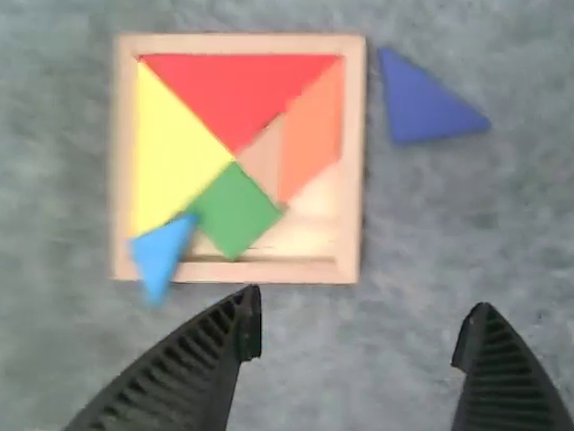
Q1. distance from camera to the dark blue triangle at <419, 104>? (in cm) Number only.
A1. 23.2

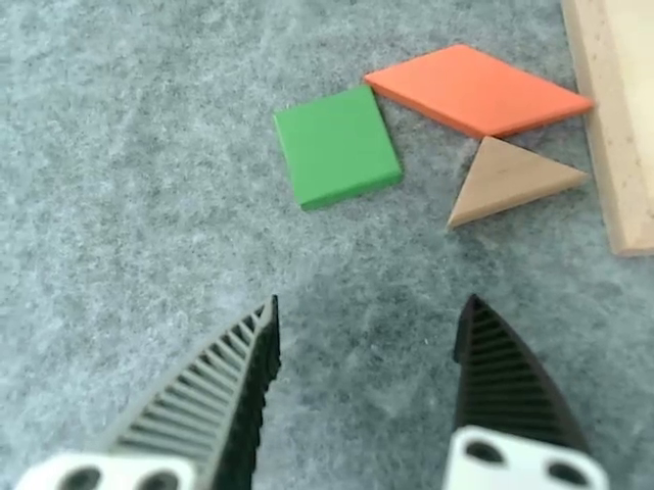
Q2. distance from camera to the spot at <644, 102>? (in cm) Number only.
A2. 14.0

